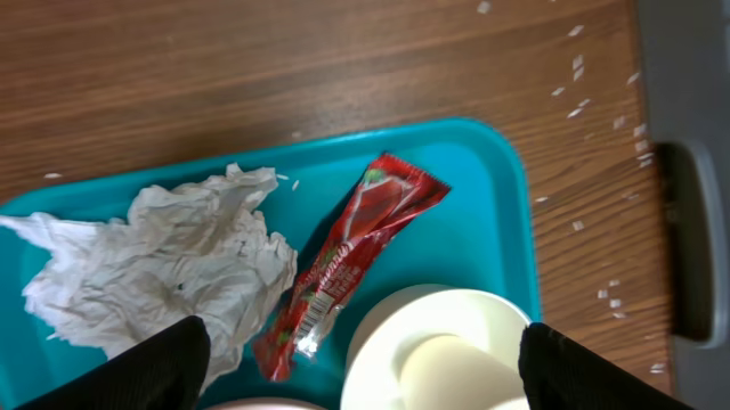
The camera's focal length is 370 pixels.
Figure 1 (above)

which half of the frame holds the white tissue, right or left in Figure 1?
left
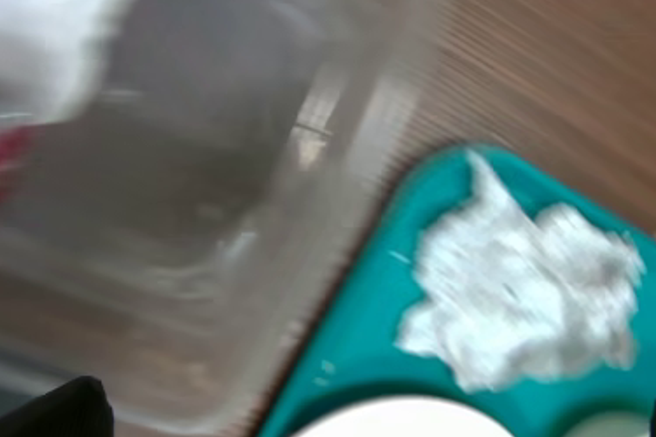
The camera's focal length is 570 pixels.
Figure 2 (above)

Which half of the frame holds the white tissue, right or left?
right
